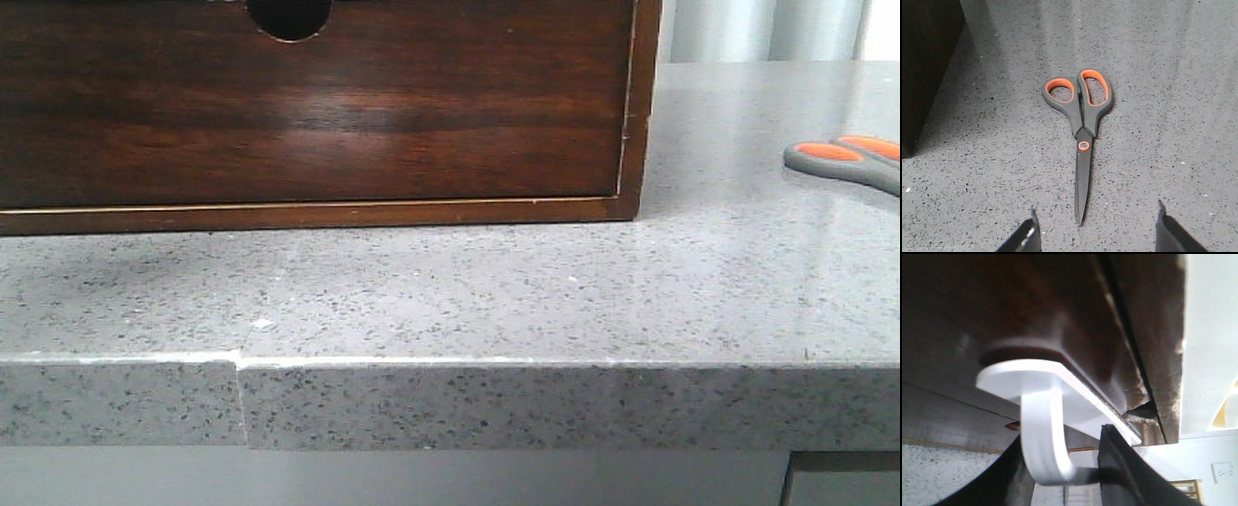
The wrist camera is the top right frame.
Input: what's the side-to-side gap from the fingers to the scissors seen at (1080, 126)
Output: left: 0.6 inches
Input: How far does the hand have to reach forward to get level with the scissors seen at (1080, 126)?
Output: around 8.6 inches
